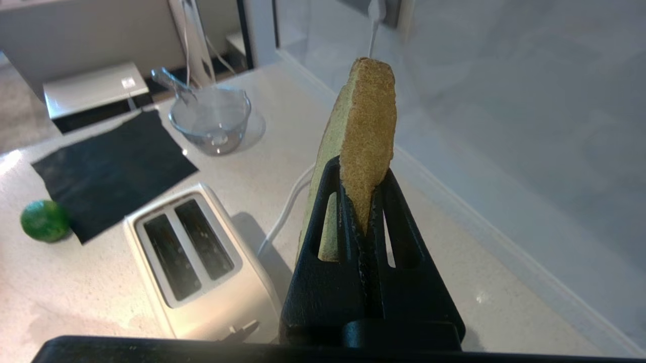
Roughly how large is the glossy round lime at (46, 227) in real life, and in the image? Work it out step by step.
Actual size ≈ 8.0 cm
Edge pixels: (39, 200), (51, 243)
Size in pixels = √((51 - 39)² + (243 - 200)²) = 45 px
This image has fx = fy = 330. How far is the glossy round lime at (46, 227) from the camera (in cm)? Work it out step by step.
Depth = focal length · actual size / size in pixels = 330 · 8.0 / 45 = 58.7 cm
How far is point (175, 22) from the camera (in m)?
2.084
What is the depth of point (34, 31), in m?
1.728
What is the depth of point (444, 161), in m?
0.613
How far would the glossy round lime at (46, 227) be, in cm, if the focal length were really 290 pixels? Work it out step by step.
Depth = focal length · actual size / size in pixels = 290 · 8.0 / 45 = 51.6 cm
